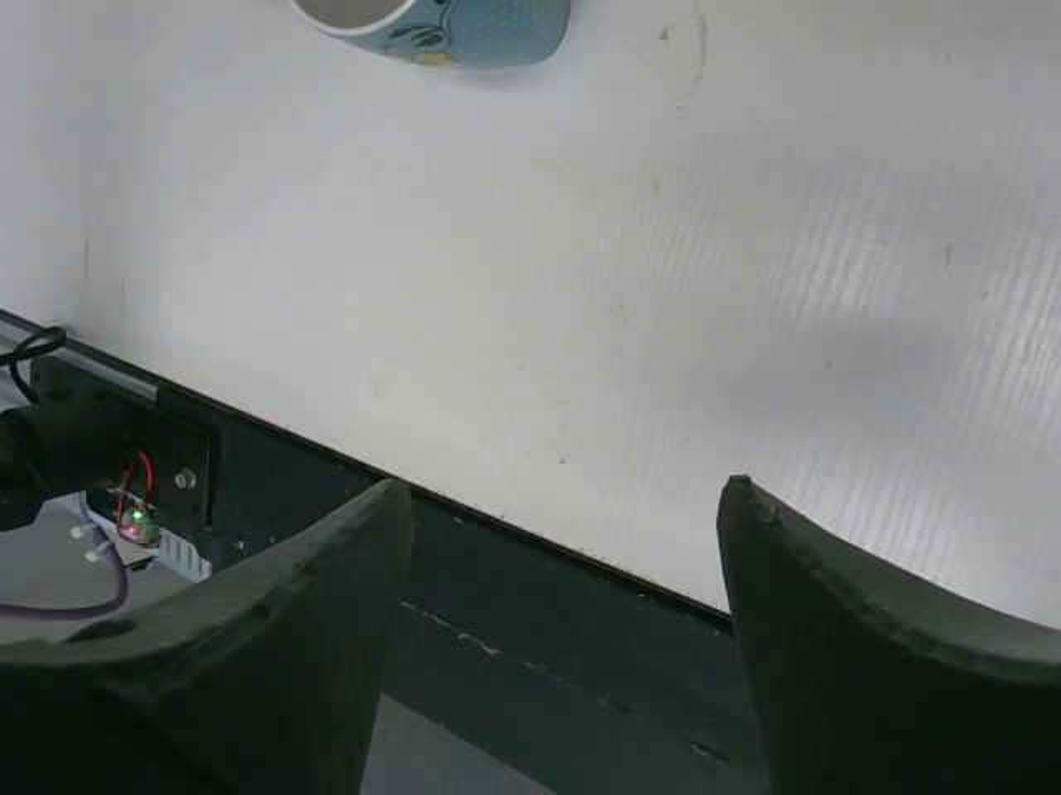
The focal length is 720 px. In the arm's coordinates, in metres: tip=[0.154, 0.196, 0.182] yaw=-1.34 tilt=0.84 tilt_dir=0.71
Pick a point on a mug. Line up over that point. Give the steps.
Mug: at (484, 45)
Spot straight below the gripper: (755, 387)
Offset right in the picture: about -0.093 m
Offset up in the picture: about 0.133 m
Picture right, in the arm's axes = (cos(yaw), sin(yaw)) = (cos(-1.34), sin(-1.34)) = (0.229, -0.973)
Picture up, in the arm's axes = (-sin(yaw), cos(yaw)) = (0.973, 0.229)
Move = offset right * picture right + offset up * picture up = -0.093 * (0.229, -0.973) + 0.133 * (0.973, 0.229) = (0.108, 0.121) m
Goal = tip + move = (0.154, 0.196) + (0.108, 0.121) = (0.262, 0.317) m
Length of the move = sqrt(0.108^2 + 0.121^2) = 0.162 m
Lined up already (within 0.02 m)? 0.162 >= 0.02, so no
